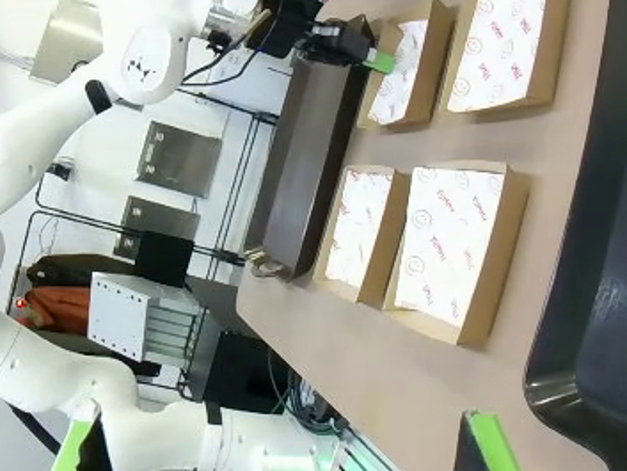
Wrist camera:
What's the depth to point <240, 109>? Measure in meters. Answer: About 4.409 meters
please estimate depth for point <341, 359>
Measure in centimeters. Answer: About 71.1 centimeters
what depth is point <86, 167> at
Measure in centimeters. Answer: About 399.0 centimeters
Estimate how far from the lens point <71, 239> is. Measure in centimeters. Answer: About 391.7 centimeters
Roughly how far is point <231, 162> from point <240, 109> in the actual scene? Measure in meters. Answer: About 0.382 meters
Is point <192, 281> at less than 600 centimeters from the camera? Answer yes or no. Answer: Yes
